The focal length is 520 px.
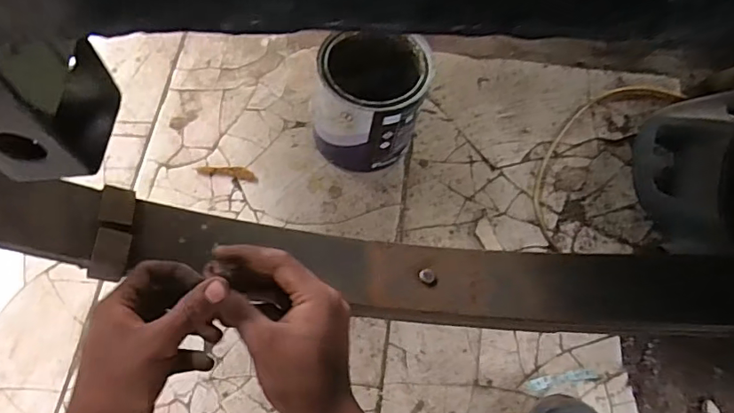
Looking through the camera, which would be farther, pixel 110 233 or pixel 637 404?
pixel 637 404

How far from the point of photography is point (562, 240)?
776 millimetres

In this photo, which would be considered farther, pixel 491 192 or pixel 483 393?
pixel 491 192

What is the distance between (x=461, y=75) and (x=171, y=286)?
0.630m

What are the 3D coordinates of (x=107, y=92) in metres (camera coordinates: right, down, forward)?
(-0.144, -0.063, 0.276)

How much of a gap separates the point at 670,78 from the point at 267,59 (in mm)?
613

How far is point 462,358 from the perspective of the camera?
68.9cm

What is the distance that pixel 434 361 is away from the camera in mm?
684

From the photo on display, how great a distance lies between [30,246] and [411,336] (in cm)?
48.0

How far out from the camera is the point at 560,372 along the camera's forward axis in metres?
0.696

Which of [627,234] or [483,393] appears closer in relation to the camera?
[483,393]

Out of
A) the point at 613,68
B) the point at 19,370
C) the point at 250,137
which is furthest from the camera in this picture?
the point at 613,68

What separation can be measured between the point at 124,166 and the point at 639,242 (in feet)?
2.438

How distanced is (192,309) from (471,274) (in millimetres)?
252

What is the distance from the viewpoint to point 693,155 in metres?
0.773

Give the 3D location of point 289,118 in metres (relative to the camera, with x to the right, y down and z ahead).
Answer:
(-0.123, -0.135, 0.809)

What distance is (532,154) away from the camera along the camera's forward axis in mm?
819

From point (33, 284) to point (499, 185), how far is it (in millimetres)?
677

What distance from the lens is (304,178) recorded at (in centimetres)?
77.3

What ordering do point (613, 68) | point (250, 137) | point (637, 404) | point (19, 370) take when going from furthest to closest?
point (613, 68), point (250, 137), point (637, 404), point (19, 370)

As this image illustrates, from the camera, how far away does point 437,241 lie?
2.481 ft

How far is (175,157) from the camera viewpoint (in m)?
0.766

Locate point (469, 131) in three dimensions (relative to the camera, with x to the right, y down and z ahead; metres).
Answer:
(0.146, -0.111, 0.831)
